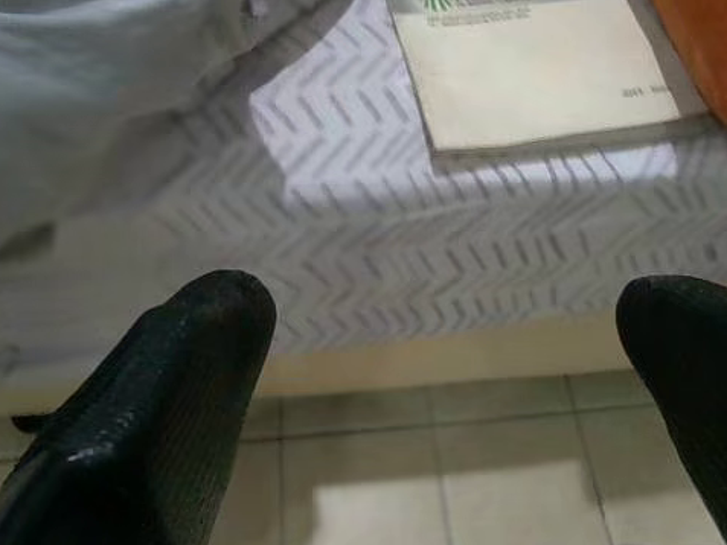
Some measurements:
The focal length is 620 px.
Prompt: In this picture, how far from the camera is the point at x=127, y=219?
Response: 40.4 cm

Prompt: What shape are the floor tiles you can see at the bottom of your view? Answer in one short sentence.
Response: The floor tiles are four-sided with straight edges.

Prompt: need distance the mattress at pixel x=457, y=218 to the tiled floor at pixel x=425, y=486
Response: 40.2 cm

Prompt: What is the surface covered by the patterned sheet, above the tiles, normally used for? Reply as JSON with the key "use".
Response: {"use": "sleeping or resting on"}

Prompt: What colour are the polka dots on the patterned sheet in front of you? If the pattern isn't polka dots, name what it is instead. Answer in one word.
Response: Zigzags

Prompt: How far is the point at x=726, y=47 from me, looking through this camera?
Response: 35.4 cm

Prompt: From the camera's point of view, which is nearer: the mattress at pixel x=457, y=218 or the tiled floor at pixel x=425, y=486?
Response: the mattress

